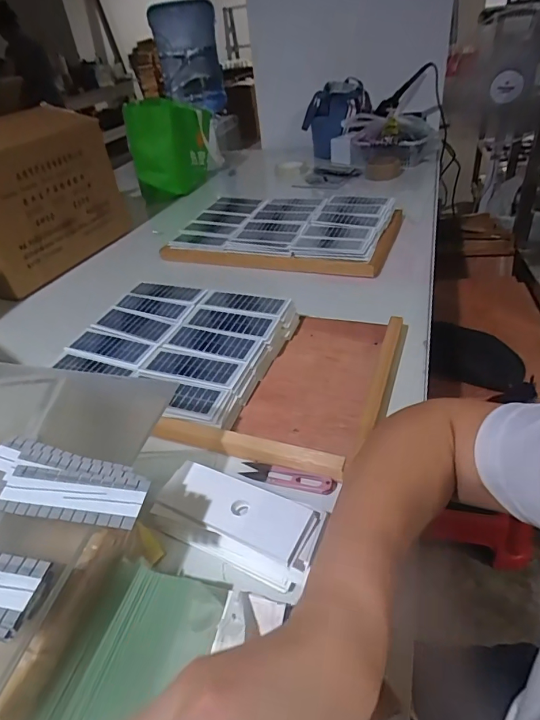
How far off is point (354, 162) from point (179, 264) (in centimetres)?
64.6

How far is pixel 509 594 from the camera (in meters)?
1.033

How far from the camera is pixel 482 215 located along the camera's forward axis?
140.1 centimetres

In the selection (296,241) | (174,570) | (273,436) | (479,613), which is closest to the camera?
(174,570)

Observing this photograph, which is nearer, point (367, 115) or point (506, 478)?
point (506, 478)

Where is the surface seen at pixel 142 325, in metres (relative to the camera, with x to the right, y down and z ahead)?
(-0.197, -0.054, 0.677)

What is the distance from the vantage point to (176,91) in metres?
1.708

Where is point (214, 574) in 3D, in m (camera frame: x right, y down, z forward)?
(-0.051, 0.198, 0.405)

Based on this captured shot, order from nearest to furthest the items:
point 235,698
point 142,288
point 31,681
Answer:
1. point 235,698
2. point 31,681
3. point 142,288

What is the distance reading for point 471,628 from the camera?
1.022 metres

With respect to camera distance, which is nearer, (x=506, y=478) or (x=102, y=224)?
(x=506, y=478)

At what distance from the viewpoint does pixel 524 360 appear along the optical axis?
0.898 m

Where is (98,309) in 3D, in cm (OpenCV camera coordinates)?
(-42.4, -12.5, 108.5)

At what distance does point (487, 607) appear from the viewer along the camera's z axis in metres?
1.033

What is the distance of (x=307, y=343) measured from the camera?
0.664 metres

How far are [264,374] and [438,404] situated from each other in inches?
10.91

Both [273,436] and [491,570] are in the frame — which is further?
[491,570]

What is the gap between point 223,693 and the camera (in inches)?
6.65

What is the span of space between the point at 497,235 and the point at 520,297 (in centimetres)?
47.7

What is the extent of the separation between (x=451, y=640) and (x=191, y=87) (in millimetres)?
2012

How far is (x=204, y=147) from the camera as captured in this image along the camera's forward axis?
1.347 m

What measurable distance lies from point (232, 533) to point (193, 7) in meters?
1.681

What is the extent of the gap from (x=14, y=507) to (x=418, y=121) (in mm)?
1259
